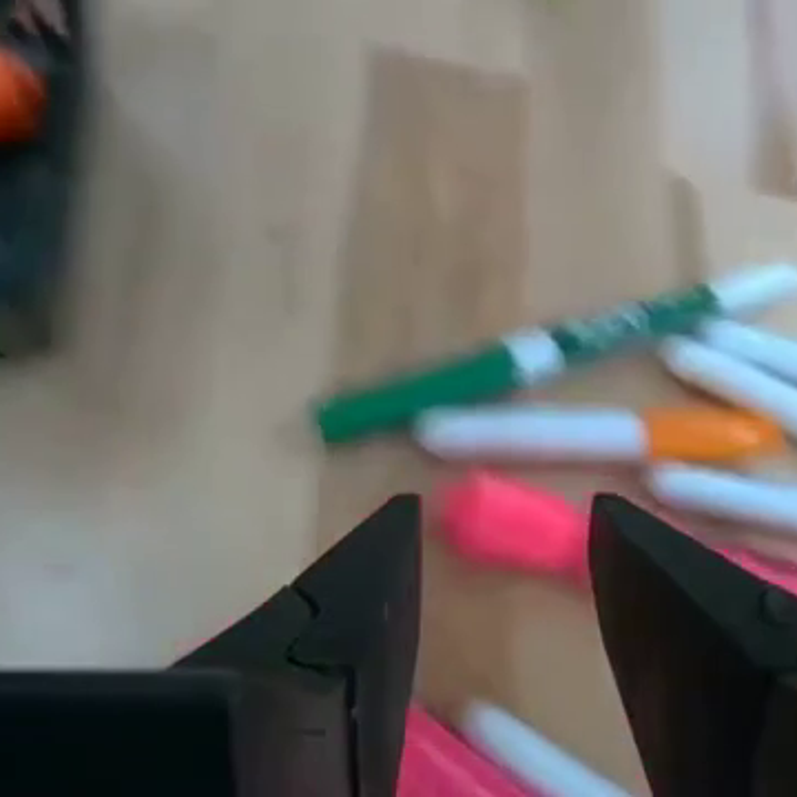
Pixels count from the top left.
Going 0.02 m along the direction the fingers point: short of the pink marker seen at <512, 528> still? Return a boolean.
true

